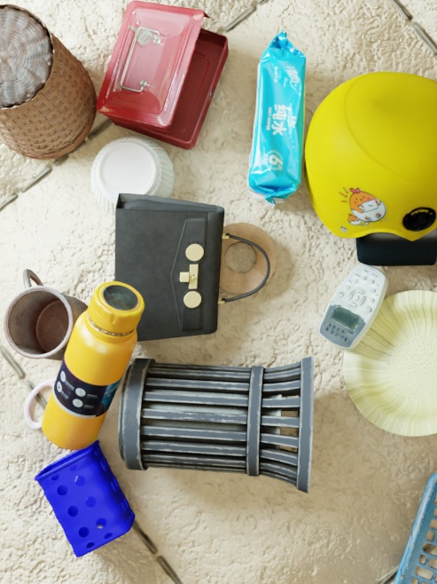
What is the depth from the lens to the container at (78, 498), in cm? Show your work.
Edges: (64, 456), (108, 543)
Physical size across the view ~ 12.6 cm
Size in the image = sqrt((108 - 64)**2 + (543 - 456)**2) = 97 px
Focal length ~ 810 px
Depth = focal length * physical size / size in the image = 810 * 12.6 / 97 = 105.2 cm
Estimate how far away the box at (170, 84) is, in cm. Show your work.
Edges: (184, 7), (142, 134)
Physical size across the view ~ 17.5 cm
Size in the image = sqrt((184 - 142)**2 + (134 - 7)**2) = 134 px
Depth = focal length * physical size / size in the image = 810 * 17.5 / 134 = 105.8 cm
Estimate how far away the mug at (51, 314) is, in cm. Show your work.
Edges: (55, 289), (23, 356)
Physical size across the view ~ 9.5 cm
Size in the image = sqrt((55 - 23)**2 + (356 - 289)**2) = 74 px
Depth = focal length * physical size / size in the image = 810 * 9.5 / 74 = 104.0 cm
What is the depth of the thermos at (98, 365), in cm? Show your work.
Edges: (122, 282), (63, 448)
Physical size across the view ~ 21.5 cm
Size in the image = sqrt((122 - 63)**2 + (448 - 282)**2) = 176 px
Depth = focal length * physical size / size in the image = 810 * 21.5 / 176 = 98.9 cm
